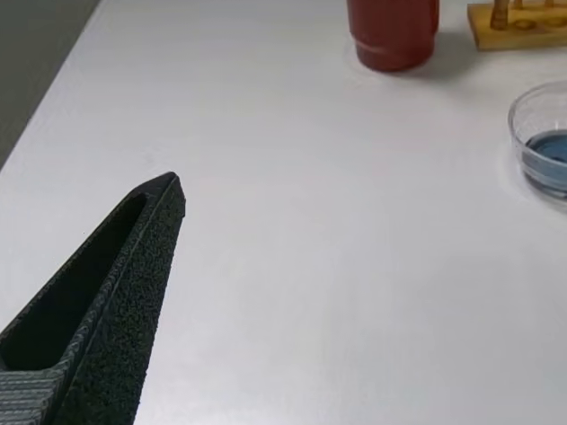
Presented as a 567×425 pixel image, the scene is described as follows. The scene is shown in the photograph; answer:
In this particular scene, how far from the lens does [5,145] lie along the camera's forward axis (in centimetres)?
96.6

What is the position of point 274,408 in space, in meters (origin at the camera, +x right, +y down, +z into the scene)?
(-0.004, 0.100, 0.302)

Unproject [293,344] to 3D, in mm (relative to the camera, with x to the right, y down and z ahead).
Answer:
(7, 73, 326)

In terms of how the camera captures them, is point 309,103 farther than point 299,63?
No

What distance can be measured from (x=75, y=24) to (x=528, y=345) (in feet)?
2.30

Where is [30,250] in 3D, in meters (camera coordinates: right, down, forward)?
(-0.168, 0.025, 0.418)

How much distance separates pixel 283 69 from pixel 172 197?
41.6 centimetres

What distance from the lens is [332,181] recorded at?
411mm

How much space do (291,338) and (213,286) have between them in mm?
65

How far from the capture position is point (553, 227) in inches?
13.61

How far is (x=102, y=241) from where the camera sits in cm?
10.4

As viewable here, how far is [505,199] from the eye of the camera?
370 millimetres

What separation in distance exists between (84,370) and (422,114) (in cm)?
39.7

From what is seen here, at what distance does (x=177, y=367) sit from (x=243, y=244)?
0.297ft

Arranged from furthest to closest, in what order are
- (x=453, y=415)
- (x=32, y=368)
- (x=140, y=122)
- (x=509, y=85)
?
(x=140, y=122)
(x=509, y=85)
(x=453, y=415)
(x=32, y=368)

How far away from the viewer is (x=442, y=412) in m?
0.28

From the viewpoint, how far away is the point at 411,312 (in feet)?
1.07

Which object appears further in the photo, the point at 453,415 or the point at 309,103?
the point at 309,103

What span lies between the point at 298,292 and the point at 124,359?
0.26 metres

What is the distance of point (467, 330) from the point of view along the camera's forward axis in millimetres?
309

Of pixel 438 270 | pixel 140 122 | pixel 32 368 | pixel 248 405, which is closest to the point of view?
pixel 32 368

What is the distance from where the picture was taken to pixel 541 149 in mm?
389

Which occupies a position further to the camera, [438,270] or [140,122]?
[140,122]
